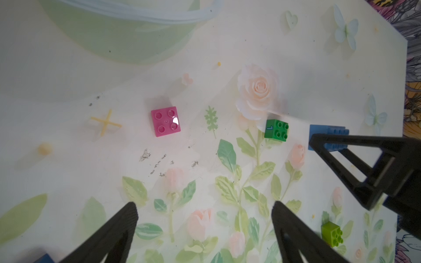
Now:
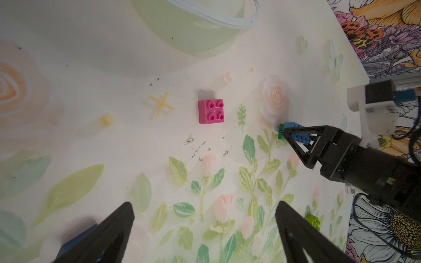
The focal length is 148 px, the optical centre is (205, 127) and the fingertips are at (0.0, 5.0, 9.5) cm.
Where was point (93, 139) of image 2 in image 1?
[33, 169]
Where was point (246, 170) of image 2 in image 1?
[226, 179]
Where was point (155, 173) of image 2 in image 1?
[108, 195]
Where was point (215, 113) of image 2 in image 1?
[167, 123]
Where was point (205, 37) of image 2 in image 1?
[152, 42]
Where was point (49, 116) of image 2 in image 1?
out of view
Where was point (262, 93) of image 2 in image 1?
[237, 89]
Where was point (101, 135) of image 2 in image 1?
[41, 165]
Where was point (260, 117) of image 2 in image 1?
[238, 117]
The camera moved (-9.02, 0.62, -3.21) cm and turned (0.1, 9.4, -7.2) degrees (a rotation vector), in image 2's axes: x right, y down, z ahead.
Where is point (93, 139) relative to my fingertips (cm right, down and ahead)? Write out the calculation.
Same point in image 1: (33, 169)
Lens distortion: small
Without the rotation = (33, 169) rotated by (-0.1, -9.4, 7.2) degrees = (-44, 151)
Disparity in x = -44 - 93 = -137 px
Pixels from centre = -44 - 205 = -249 px
Depth = (focal length * move right - pixels from centre * move ahead) / disparity = (148 * (-9.02) - (-249) * (-3.21)) / (-137) = (-1334.96 - 799.29) / (-137) = -2134.25 / (-137) = 15.6 cm
Right of the camera = (x - centre x) * depth / focal length = (93 - 205) * 15.6 / 148 = -11.8 cm
Down from the camera = (y - centre y) * depth / focal length = (139 - 127) * 15.6 / 148 = 1.3 cm
From the fingertips = (right, down, depth) - fingertips = (-11.8, 1.3, 15.6) - (0.0, 5.0, 9.5) = (-11.8, -3.7, 6.1) cm
Would closing now pinch that exact spot? no
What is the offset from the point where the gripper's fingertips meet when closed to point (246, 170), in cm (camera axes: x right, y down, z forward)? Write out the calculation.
Same point in image 1: (226, 179)
Lens distortion: small
Without the rotation = (226, 179) rotated by (-0.1, -9.4, 7.2) degrees = (195, 180)
Disparity in x = 195 - 246 = -51 px
Pixels from centre = 195 - 205 = -10 px
Depth = (focal length * move right - pixels from centre * move ahead) / disparity = (148 * (-9.02) - (-10) * (-3.21)) / (-51) = (-1334.96 - 32.1) / (-51) = -1367.06 / (-51) = 26.8 cm
Right of the camera ~ 7.3 cm
Down from the camera ~ 7.3 cm
From the fingertips = (right, down, depth) - fingertips = (7.3, 7.3, 26.8) - (0.0, 5.0, 9.5) = (7.3, 2.3, 17.3) cm
Would closing now pinch that exact spot? no
